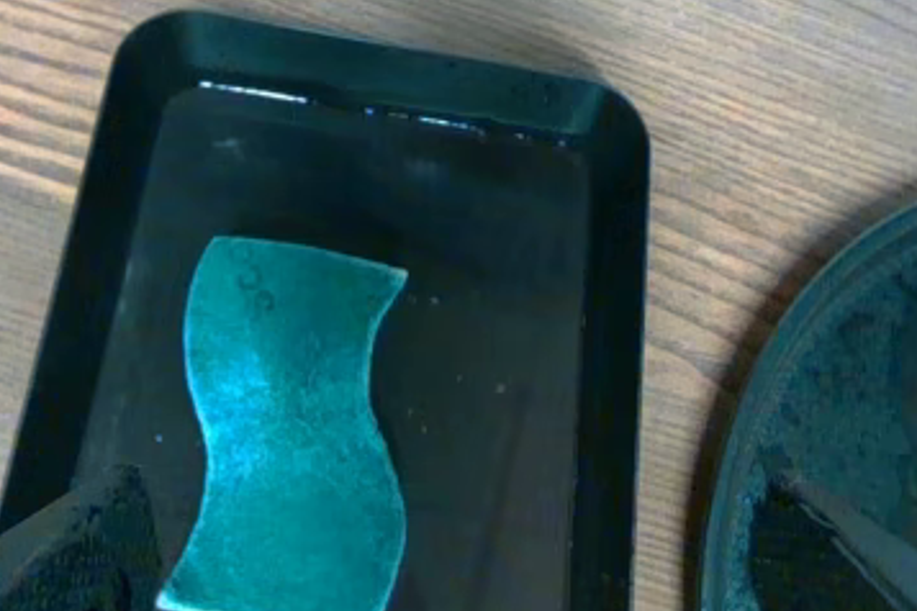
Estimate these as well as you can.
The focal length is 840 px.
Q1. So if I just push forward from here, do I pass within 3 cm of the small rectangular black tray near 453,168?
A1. Nope

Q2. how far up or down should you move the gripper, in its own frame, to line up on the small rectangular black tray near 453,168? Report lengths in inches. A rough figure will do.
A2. Down 2 in

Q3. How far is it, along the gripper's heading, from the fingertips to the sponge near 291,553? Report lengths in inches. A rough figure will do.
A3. 4 in

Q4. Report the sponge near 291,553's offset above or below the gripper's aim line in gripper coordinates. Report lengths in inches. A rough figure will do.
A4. Down 5 in

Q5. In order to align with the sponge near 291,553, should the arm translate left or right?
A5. Left

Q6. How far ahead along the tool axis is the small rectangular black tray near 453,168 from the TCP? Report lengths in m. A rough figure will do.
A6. 0.23 m

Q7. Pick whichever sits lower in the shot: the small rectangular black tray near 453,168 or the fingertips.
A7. The fingertips

